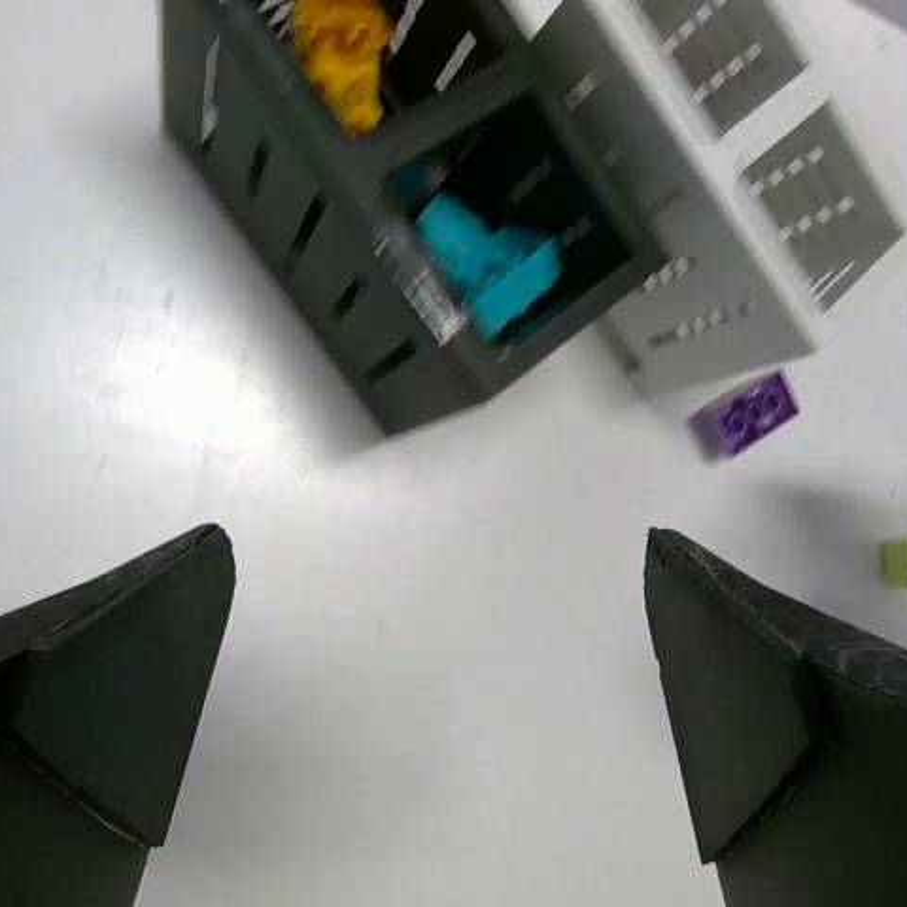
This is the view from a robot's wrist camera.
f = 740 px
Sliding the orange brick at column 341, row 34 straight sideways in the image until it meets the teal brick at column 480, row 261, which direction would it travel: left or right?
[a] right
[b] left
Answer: [a]
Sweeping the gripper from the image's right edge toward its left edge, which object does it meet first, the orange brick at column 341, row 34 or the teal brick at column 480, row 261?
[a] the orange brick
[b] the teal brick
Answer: [b]
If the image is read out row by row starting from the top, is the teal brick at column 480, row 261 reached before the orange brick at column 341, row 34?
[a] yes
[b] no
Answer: [b]
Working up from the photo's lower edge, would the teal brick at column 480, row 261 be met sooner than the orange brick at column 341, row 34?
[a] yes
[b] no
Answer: [a]
